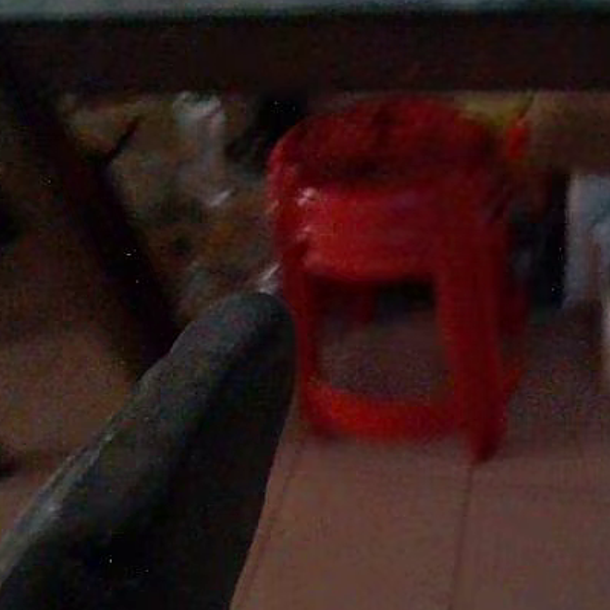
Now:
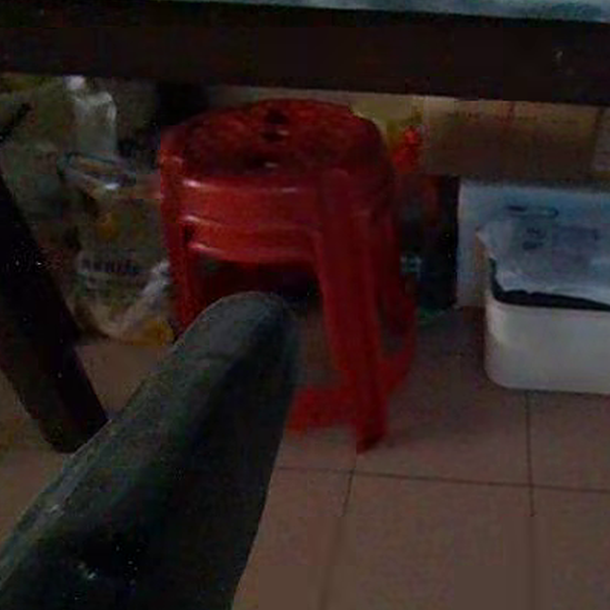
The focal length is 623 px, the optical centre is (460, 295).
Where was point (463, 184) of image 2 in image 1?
[575, 178]
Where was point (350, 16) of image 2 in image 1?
[489, 10]
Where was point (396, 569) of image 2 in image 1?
[521, 588]
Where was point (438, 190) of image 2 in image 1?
[544, 184]
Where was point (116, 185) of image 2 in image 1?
[226, 194]
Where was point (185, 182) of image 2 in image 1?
[300, 191]
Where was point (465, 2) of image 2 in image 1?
out of view
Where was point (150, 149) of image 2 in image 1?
[253, 153]
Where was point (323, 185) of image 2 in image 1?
[442, 190]
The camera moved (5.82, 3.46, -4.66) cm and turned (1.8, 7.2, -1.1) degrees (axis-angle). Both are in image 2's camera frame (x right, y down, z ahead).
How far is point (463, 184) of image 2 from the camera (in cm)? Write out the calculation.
Match in image 1: (575, 178)
Lens distortion: small
Without the rotation = (575, 178) rotated by (-1.8, -7.2, 1.1) degrees = (497, 201)
Disparity in x = 497 - 463 = 34 px
Pixels from centre = 497 - 460 = 37 px
Depth = (focal length * move right - pixels from centre * move ahead) / disparity = (623 * 5.82 - 37 * (-4.66)) / 34 = (3625.86 - (-172.42)) / 34 = 3798.28 / 34 = 111.7 cm
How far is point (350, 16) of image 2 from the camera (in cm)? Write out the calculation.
Match in image 1: (489, 10)
Lens distortion: small
Without the rotation = (489, 10) rotated by (-1.8, -7.2, 1.1) degrees = (416, 33)
Disparity in x = 416 - 350 = 66 px
Pixels from centre = 416 - 460 = -44 px
Depth = (focal length * move right - pixels from centre * move ahead) / disparity = (623 * 5.82 - (-44) * (-4.66)) / 66 = (3625.86 - 205.04) / 66 = 3420.82 / 66 = 51.8 cm
